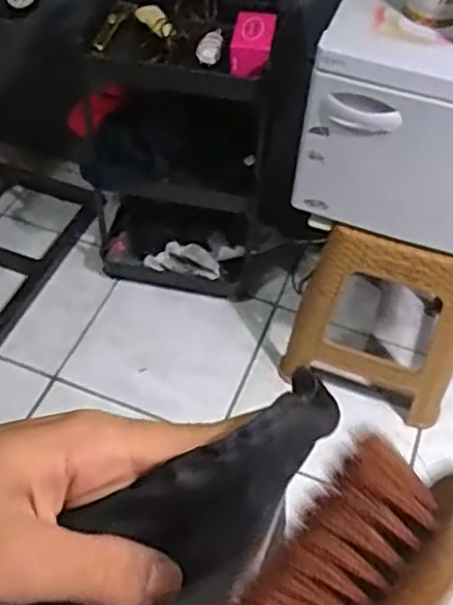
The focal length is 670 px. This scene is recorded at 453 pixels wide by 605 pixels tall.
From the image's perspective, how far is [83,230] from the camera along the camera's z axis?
182.5 cm

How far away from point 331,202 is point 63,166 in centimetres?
101.4

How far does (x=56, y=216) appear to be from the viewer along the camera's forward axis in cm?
184.5

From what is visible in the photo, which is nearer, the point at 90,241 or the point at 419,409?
the point at 419,409

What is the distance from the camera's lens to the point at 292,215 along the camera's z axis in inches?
62.06

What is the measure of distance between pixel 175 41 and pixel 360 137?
17.08 inches

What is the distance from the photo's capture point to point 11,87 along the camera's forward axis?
173.7 centimetres

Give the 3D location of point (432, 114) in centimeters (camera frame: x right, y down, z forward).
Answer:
(30.5, -28.2, 99.6)

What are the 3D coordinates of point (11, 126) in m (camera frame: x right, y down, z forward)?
(-0.612, -0.505, 1.881)

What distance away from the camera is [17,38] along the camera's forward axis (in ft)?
4.98

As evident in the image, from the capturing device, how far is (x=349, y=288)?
1831 millimetres

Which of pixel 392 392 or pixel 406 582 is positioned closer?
pixel 406 582

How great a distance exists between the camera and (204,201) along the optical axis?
4.874 feet

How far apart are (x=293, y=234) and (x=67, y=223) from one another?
2.090ft

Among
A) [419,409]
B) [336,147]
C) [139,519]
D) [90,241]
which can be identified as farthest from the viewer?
[90,241]

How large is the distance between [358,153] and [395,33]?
18.9cm

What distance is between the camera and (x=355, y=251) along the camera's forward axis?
1.24 m

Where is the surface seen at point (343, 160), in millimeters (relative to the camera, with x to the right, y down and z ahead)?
(194, -239, 1119)

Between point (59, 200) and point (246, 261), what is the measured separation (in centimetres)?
60.8

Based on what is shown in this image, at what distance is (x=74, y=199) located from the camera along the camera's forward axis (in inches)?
73.98

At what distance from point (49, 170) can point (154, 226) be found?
46.2 centimetres

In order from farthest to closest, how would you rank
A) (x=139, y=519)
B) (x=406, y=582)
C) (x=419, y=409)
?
1. (x=419, y=409)
2. (x=139, y=519)
3. (x=406, y=582)

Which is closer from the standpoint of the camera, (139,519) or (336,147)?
(139,519)
